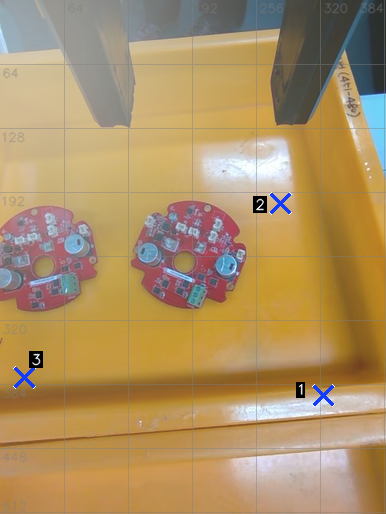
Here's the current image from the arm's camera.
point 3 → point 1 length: 22 centimetres
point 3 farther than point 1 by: 7 centimetres
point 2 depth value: 29 centimetres
